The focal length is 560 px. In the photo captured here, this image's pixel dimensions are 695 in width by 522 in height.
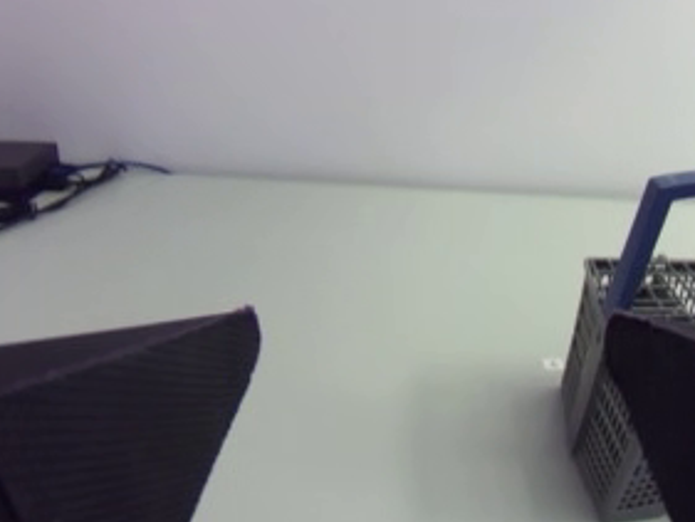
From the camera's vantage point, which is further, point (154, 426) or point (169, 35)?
point (169, 35)

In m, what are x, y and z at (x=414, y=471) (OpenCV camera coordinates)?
(0.041, 0.144, 0.362)

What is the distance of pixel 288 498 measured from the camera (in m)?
0.342

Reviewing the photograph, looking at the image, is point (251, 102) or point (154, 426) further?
point (251, 102)

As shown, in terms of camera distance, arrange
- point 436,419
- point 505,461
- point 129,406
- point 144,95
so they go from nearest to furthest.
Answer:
point 129,406 < point 505,461 < point 436,419 < point 144,95

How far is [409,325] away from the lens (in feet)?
1.670

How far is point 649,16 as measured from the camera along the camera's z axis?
0.632 metres

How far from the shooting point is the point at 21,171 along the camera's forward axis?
69.2cm

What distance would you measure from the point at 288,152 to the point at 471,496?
1.906 ft

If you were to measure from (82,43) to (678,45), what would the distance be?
89.0 centimetres

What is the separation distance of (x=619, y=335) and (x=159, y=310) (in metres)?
0.478

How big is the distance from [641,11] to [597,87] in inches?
5.07

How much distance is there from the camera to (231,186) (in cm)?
78.4

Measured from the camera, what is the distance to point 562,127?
0.733m

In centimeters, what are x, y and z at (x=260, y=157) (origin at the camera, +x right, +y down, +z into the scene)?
(-12.9, -15.0, 81.1)

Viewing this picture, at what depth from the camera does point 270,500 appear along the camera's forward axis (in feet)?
1.112

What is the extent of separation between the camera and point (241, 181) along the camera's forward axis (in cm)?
79.9

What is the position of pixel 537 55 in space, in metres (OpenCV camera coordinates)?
(0.253, -0.274, 0.685)

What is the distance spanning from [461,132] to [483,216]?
131mm

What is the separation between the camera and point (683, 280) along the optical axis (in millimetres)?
341

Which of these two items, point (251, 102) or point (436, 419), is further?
point (251, 102)

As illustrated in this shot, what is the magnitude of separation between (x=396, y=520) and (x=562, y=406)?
165 millimetres

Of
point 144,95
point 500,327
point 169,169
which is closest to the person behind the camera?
point 500,327
